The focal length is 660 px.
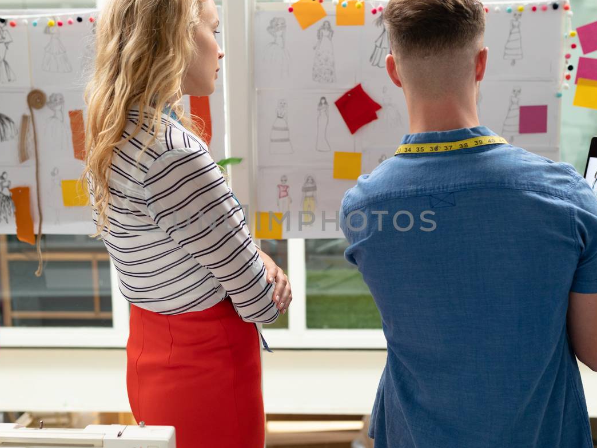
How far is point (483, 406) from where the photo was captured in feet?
3.07

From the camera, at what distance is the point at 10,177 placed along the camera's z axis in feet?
6.55

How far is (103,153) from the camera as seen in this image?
1154mm

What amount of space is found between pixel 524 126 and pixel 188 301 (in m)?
1.14

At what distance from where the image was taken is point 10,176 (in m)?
2.00

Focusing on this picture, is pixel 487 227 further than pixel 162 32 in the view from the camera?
No

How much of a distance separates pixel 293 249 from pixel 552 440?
52.3 inches

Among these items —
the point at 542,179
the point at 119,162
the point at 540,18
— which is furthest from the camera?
the point at 540,18

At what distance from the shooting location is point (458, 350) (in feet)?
3.03

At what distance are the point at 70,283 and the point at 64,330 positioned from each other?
187 mm

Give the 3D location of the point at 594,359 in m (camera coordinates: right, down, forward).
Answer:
(0.44, 0.20, 0.97)

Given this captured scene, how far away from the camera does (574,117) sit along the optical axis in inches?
79.3

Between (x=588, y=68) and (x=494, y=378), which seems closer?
(x=494, y=378)

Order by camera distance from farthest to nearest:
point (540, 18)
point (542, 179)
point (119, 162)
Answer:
point (540, 18), point (119, 162), point (542, 179)

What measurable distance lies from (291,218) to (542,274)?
114 cm

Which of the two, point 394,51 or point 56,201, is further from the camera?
point 56,201

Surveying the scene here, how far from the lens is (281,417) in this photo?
2.40 meters

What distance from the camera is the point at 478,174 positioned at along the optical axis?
0.88 metres

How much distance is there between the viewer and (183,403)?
128cm

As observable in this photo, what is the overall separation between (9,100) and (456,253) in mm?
1574

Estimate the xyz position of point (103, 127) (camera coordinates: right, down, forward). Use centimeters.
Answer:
(-35, -17, 118)

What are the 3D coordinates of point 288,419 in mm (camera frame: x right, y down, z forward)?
(-36, 713, 2405)

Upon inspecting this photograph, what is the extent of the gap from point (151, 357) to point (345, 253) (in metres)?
0.52
